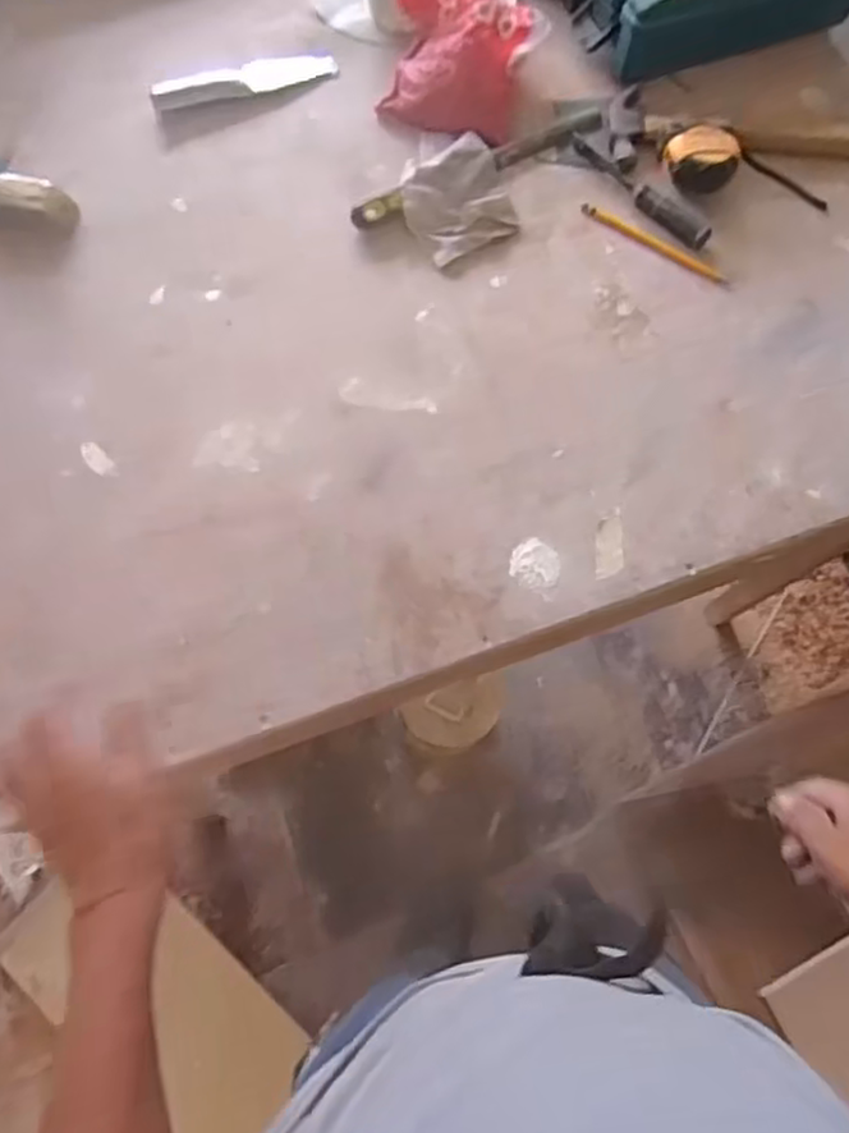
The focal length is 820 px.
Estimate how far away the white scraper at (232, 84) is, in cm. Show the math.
Opposite edges: (151, 101), (335, 61)
Actual size ~ 19.8 cm
Apparent size = sqrt((335 - 151)**2 + (101 - 61)**2) = 188 px
Depth = focal length * actual size / apparent size = 820 * 19.8 / 188 = 86.4 cm
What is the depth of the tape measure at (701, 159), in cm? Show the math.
Opposite edges: (661, 158), (742, 158)
Actual size ~ 8.2 cm
Apparent size = 742 - 661 = 81 px
Depth = focal length * actual size / apparent size = 820 * 8.2 / 81 = 83.0 cm
